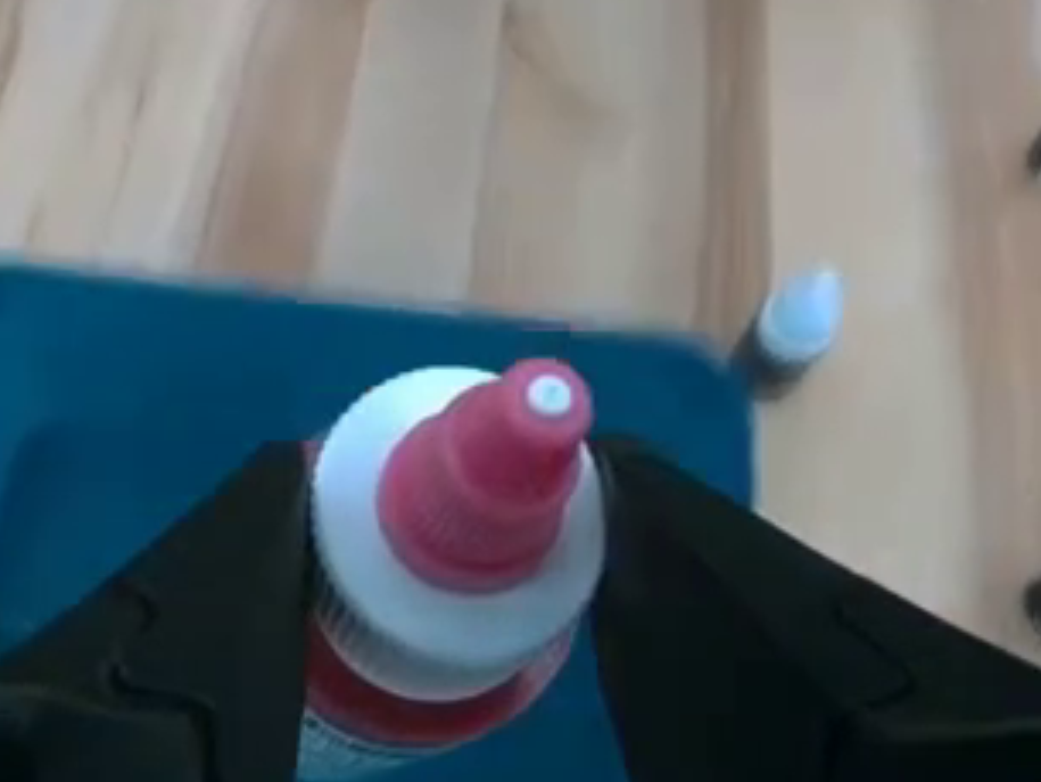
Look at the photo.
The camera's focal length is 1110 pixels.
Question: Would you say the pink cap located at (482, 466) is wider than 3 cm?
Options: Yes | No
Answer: No

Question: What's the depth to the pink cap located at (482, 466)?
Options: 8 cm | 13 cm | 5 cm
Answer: 8 cm

